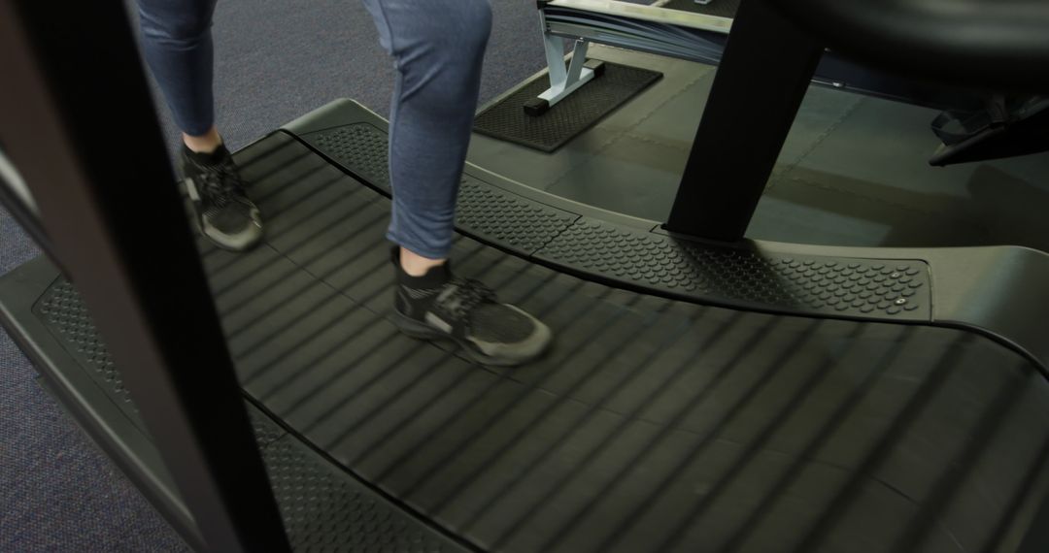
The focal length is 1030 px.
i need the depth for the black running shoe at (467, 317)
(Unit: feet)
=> 5.3
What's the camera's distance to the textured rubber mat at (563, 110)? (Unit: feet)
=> 8.5
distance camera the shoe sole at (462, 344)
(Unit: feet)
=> 5.4
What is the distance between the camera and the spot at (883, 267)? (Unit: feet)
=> 5.5
